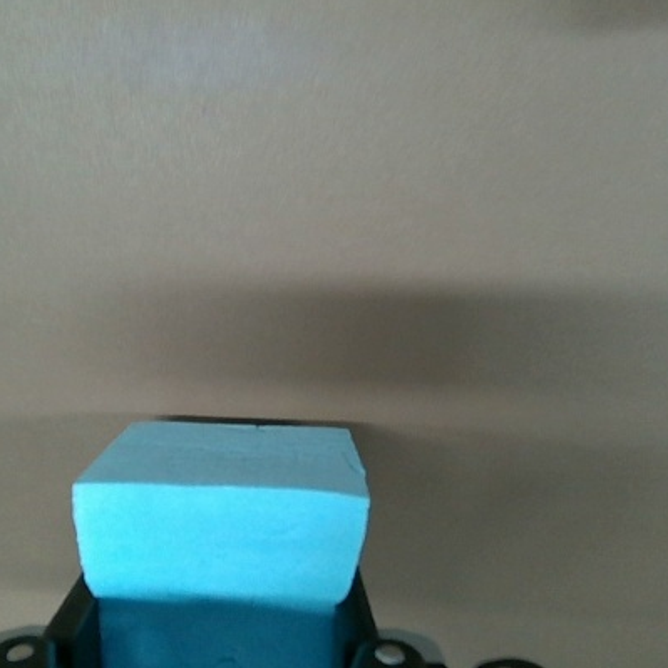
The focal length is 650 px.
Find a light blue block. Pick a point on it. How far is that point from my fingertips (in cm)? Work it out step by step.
Where the fingertips would meet: at (226, 596), depth ≈ 16.4 cm
Light blue block: at (221, 533), depth ≈ 12.9 cm
Ahead = object depth - fingertip depth = 12.9 - 16.4 = -3.5 cm
Right of the fingertips ≈ 0.1 cm
Down from the fingertips ≈ -2.5 cm
Straight-line distance = √(ahead² + right² + down²) = √((-3.5)² + 0.1² + (-2.5)²) = 4.3 cm
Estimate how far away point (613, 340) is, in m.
0.20
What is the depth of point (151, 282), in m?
0.21
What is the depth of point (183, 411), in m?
0.22
